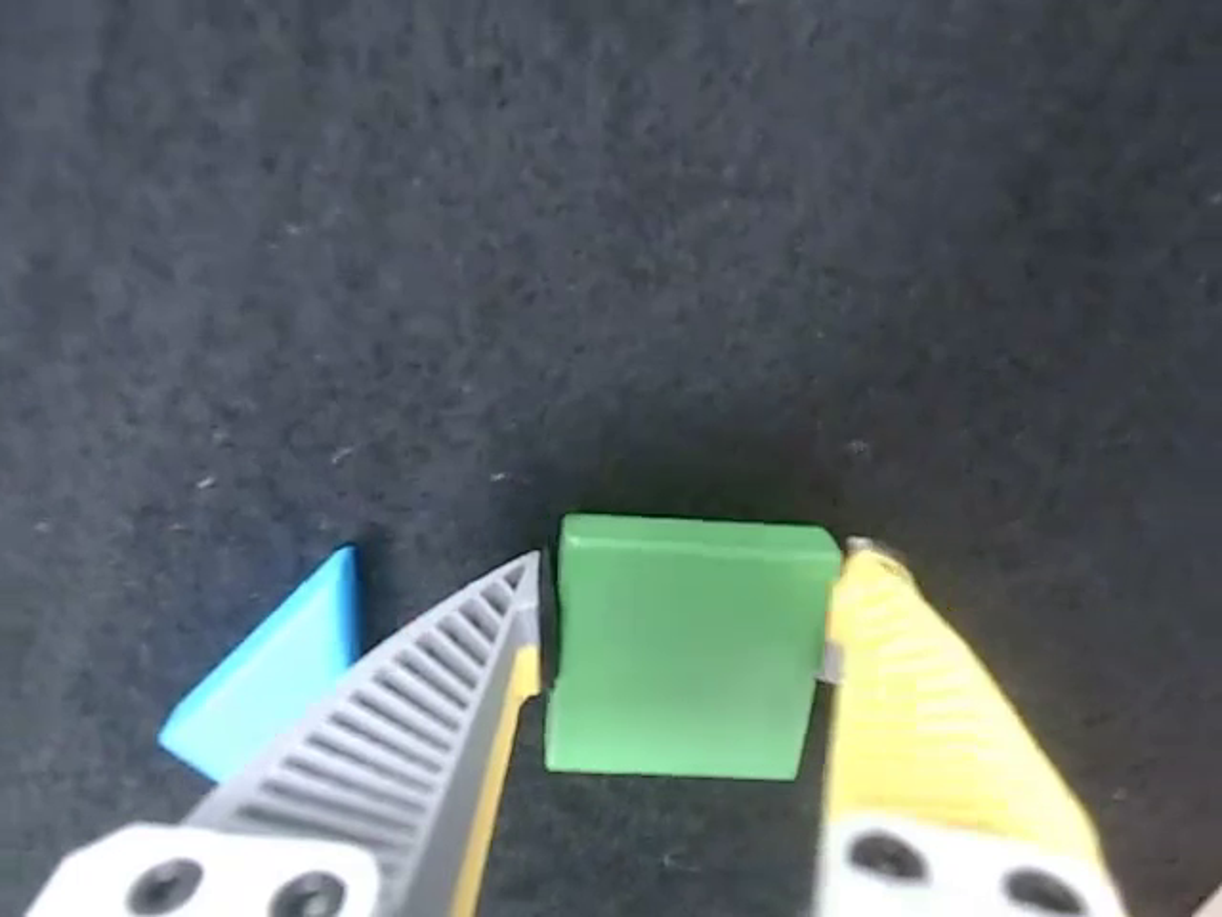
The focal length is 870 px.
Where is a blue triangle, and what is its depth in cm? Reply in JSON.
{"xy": [287, 667], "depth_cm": 10.9}
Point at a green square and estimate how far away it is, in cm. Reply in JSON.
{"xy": [690, 619], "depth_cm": 10.3}
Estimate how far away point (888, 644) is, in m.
0.10
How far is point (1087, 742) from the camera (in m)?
0.13
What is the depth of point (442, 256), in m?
0.10
